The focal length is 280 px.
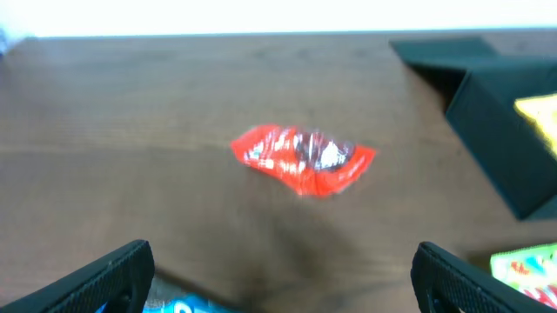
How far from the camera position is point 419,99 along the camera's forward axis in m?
0.45

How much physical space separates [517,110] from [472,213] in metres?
0.18

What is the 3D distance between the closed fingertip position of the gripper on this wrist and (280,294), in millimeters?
193

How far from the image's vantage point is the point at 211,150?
1.257 ft

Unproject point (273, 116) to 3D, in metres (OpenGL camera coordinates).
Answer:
(-0.010, 0.062, -0.428)

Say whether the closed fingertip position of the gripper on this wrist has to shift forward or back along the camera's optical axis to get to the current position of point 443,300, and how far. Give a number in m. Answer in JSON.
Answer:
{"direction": "back", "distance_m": 0.017}

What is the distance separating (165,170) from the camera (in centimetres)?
36.1

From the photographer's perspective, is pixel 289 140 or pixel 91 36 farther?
pixel 91 36

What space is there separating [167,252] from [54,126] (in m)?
0.29

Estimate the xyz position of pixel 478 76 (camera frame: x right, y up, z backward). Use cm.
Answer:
(26.3, 10.8, -37.2)

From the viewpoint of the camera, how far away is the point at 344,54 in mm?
548

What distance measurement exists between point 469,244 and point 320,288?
165mm

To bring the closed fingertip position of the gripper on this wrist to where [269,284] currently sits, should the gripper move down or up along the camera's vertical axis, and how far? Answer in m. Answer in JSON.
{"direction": "down", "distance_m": 0.088}

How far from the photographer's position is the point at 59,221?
31.4 cm

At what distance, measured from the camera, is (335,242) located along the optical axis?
0.974ft

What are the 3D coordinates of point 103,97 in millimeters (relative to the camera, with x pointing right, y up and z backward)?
(-293, 98, -463)

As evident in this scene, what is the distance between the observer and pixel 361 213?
1.045 ft

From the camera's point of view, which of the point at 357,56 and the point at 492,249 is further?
the point at 357,56

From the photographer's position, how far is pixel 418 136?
39.7 cm

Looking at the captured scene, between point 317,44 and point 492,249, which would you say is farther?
point 317,44

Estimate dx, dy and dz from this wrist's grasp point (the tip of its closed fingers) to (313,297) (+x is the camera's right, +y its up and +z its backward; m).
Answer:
(0.032, -0.097, -0.166)

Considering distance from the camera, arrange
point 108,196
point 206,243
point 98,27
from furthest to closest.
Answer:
point 98,27 > point 108,196 > point 206,243

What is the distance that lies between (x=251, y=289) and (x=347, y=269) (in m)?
0.10

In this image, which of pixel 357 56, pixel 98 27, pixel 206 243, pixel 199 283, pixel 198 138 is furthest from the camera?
pixel 98 27

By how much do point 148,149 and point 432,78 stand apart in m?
0.48

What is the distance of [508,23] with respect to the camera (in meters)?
0.62

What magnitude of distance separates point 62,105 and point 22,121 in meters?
0.06
